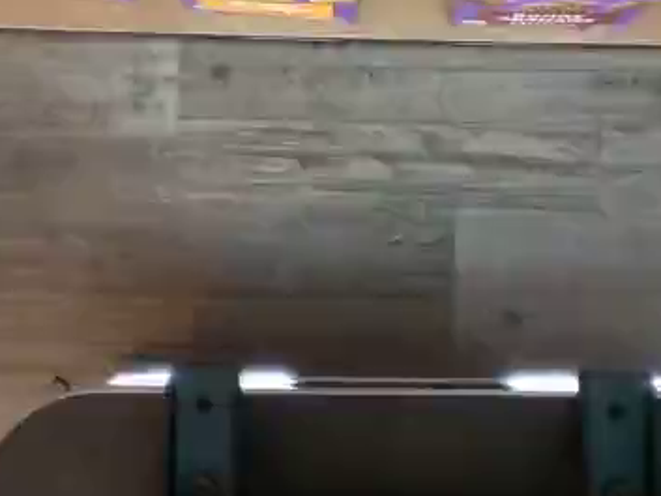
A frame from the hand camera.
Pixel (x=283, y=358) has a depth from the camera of 101cm.
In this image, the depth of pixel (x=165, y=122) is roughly 101cm.
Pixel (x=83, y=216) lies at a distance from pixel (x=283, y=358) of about 22cm.
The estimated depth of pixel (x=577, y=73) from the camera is 99cm.
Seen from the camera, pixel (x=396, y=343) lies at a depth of 101cm.
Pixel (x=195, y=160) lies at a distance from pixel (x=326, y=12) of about 18cm.
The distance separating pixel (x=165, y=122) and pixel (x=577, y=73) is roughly 37cm.
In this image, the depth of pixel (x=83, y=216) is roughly 101cm.
